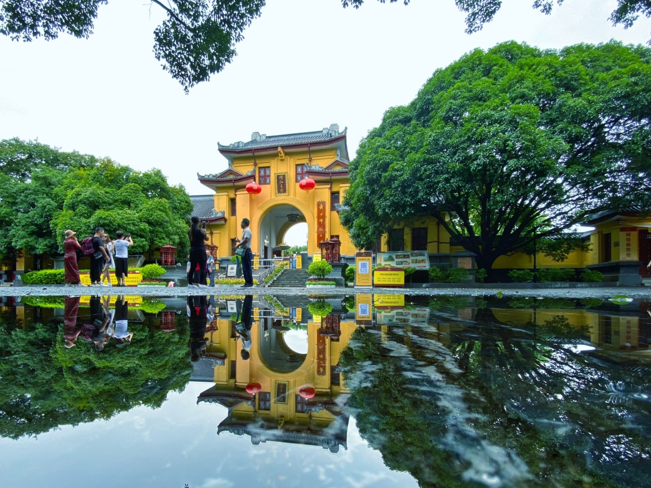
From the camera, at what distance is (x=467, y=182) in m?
11.6

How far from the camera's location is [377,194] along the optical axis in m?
13.3

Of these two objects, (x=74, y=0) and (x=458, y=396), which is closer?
(x=458, y=396)

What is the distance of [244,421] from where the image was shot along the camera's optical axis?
50.0 inches

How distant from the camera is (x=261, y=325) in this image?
3490 mm

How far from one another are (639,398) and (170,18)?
6.58 meters

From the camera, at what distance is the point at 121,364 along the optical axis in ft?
5.95

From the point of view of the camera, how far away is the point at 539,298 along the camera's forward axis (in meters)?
7.46

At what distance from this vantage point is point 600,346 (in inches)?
106

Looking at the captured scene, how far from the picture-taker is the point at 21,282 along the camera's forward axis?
1823 centimetres

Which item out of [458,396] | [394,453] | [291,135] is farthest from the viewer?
[291,135]

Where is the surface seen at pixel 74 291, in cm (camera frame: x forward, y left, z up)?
(767, 565, -106)

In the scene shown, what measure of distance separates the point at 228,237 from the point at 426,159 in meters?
15.3

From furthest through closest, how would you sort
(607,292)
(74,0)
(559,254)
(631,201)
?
1. (559,254)
2. (631,201)
3. (607,292)
4. (74,0)

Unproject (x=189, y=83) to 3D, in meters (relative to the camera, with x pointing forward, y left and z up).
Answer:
(5.70, 2.24, 2.64)

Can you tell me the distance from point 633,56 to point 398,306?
12252 mm

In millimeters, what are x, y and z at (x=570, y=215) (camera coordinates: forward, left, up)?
(13708, -8634, 1016)

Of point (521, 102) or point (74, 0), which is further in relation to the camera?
point (521, 102)

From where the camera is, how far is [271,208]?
2330cm

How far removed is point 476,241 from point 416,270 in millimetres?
2882

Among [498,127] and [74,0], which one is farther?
[498,127]

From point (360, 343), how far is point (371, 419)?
4.53ft

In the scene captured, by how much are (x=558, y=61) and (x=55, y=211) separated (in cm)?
2427
